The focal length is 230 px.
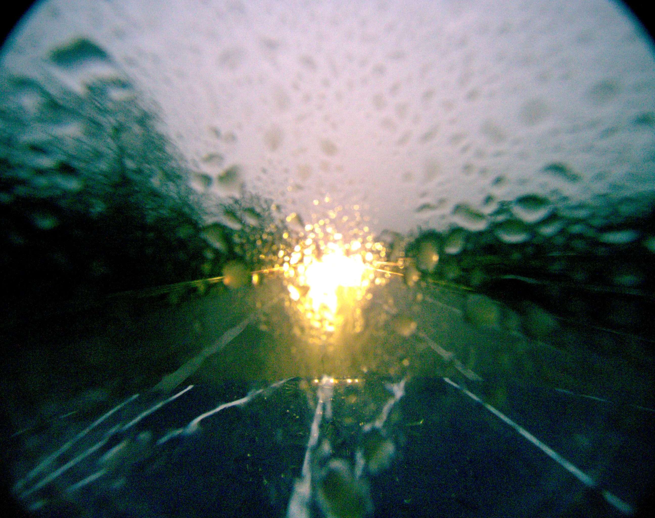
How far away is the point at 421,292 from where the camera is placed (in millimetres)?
10420

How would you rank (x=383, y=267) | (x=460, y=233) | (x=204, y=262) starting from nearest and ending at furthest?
(x=204, y=262) → (x=383, y=267) → (x=460, y=233)

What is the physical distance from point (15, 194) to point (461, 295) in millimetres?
42430

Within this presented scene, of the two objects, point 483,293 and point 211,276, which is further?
point 211,276

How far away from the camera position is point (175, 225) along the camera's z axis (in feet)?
111

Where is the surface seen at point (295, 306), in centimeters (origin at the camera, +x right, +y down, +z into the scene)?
(-120, 162, 829)

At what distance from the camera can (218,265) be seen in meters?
22.0

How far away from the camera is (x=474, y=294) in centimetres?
949

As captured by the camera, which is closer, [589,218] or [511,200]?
[589,218]

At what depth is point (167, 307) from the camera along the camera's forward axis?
29.3 feet

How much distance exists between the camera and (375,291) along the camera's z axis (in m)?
11.2

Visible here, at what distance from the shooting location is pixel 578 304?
625cm

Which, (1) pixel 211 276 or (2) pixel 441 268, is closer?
(2) pixel 441 268

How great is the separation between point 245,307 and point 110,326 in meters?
3.60

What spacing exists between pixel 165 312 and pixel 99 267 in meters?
7.15

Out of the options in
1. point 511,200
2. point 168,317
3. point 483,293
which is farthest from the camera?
point 511,200

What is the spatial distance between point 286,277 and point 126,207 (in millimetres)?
21337

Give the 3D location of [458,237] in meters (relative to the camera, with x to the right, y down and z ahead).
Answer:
(40.45, -7.61, 71.81)

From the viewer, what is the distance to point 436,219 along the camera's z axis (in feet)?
8.67

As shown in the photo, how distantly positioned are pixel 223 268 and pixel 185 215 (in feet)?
53.7

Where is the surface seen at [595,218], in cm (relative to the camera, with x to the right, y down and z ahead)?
(5134, -826, 4421)

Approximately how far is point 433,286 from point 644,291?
708 centimetres

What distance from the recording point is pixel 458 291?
1066cm
